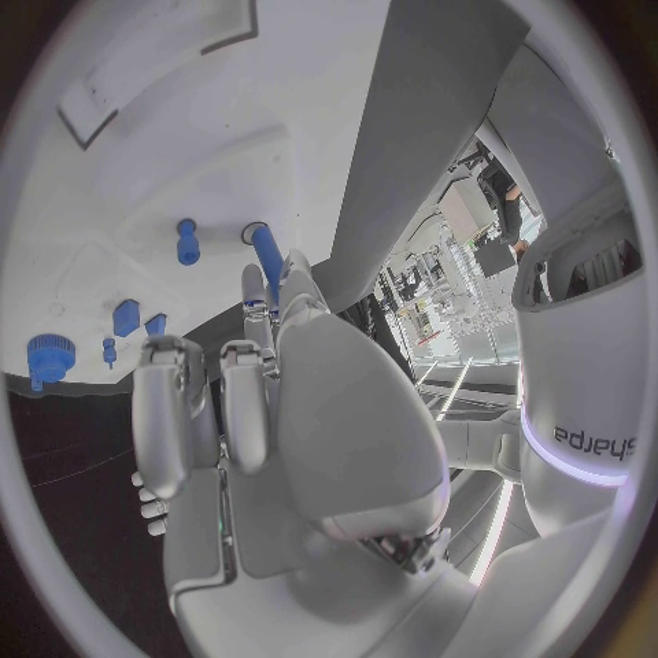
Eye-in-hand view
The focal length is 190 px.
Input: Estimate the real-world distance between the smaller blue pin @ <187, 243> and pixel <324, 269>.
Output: Roughly 21.5 cm.
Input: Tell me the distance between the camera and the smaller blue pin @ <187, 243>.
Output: Close to 8.4 cm.
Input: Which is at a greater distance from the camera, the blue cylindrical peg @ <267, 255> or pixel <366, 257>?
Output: Pixel <366, 257>, it's more distant.
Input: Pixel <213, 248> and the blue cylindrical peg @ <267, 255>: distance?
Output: approx 4.5 cm
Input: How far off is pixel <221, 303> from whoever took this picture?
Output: 20.0 cm.
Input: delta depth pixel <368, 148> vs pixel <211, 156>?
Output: Pixel <368, 148> is farther by 4.8 cm.
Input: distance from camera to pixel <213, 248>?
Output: Pixel <213, 248> sits about 11.9 cm away.
